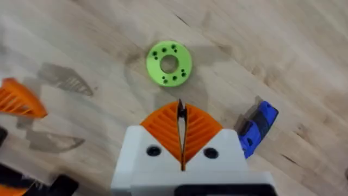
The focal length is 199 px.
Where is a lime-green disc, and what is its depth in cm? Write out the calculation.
Pixel: (169, 63)
Edge pixels: (146, 63), (191, 63)
Span in the image = 191 - 146 = 45 px
Physical span ~ 9.0 cm
Distance from the camera = focal length * physical span / span in the image = 199 * 9.0 / 45 = 39.8 cm
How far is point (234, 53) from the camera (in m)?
0.434
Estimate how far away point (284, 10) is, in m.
0.435
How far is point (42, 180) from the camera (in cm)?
43.0
